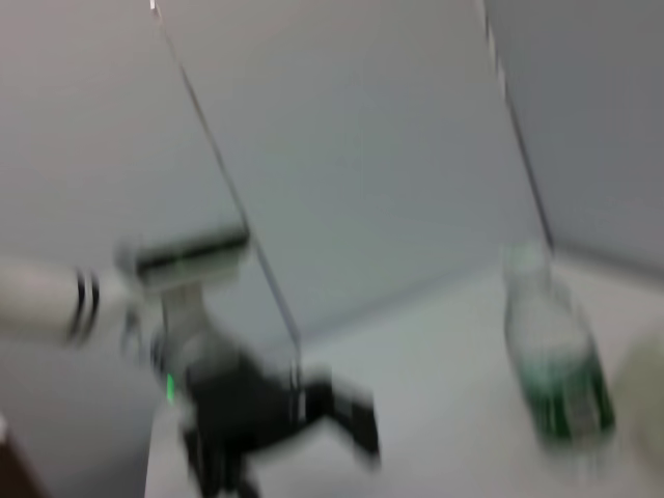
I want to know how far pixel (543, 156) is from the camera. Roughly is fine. Looks like 0.84 metres.
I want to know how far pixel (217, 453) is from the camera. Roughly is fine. Looks like 0.39 metres.
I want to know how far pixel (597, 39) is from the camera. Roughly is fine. Looks like 0.65 metres.
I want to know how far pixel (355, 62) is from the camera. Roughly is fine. Looks like 0.83 metres.
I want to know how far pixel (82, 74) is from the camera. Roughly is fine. Looks like 0.77 metres.
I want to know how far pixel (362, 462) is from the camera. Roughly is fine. Looks like 0.58 metres.
